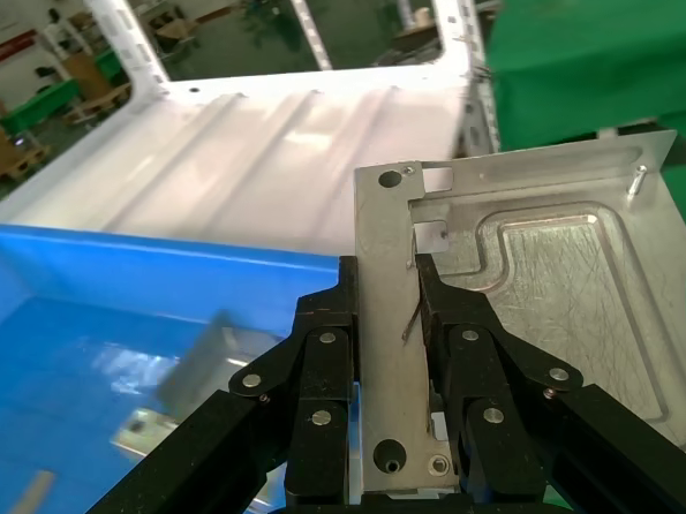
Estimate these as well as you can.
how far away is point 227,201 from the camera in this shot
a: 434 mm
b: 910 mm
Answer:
a: 434 mm
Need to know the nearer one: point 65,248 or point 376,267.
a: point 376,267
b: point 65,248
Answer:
a: point 376,267
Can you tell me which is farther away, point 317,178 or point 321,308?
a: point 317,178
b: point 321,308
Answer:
a: point 317,178
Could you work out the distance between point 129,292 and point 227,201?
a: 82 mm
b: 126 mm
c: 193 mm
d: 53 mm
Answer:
b: 126 mm
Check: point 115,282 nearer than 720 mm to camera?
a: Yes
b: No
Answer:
a: Yes
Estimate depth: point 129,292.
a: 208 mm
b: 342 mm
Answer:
b: 342 mm
